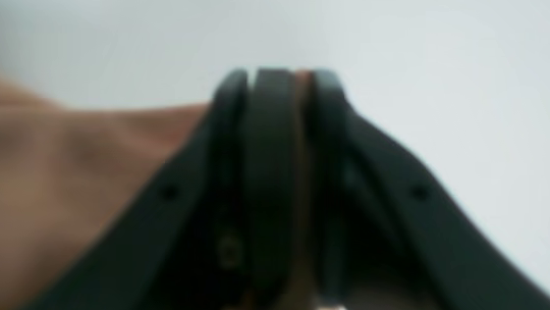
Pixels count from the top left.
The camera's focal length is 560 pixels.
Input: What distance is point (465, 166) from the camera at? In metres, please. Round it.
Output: 0.35 m
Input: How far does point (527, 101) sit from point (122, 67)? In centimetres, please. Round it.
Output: 27 cm
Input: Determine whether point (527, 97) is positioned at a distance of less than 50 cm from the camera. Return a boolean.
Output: true
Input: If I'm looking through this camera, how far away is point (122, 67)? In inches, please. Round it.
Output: 12 in
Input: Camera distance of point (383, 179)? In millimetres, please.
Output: 86 mm
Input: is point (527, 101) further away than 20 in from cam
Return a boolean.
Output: false
